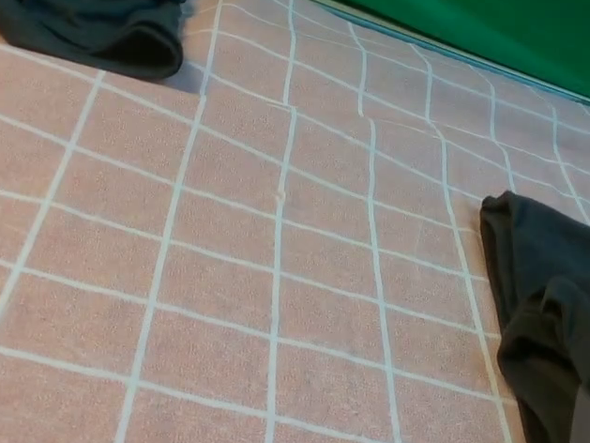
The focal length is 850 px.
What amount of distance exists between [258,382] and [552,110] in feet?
1.204

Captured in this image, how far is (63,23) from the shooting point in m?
0.431

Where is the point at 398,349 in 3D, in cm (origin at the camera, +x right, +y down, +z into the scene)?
(4.1, 5.1, 33.8)

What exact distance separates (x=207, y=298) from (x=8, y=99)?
5.25 inches

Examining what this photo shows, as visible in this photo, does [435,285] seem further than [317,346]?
Yes

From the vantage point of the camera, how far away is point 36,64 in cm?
40.1

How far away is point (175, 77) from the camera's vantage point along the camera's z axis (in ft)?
1.432

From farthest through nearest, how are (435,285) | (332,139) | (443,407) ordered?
(332,139), (435,285), (443,407)

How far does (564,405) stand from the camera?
31.5 cm

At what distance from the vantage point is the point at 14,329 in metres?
0.277

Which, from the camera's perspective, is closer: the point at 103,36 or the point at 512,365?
the point at 512,365

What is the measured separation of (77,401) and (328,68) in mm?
300

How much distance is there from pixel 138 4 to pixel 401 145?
0.162 metres

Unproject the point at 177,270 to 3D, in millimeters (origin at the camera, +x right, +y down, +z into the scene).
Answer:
(-45, 19, 328)

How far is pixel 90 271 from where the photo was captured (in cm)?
31.0

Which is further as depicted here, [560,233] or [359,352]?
[560,233]

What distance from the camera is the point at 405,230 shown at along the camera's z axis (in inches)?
16.09

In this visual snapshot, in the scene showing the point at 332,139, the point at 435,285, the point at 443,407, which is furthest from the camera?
the point at 332,139

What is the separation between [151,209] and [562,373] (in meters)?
0.177

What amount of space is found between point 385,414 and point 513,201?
0.162 m

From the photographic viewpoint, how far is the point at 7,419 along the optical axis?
0.250m

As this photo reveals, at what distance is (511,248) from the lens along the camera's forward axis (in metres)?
0.407

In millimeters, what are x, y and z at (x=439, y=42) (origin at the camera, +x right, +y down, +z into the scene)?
(108, -134, 633)
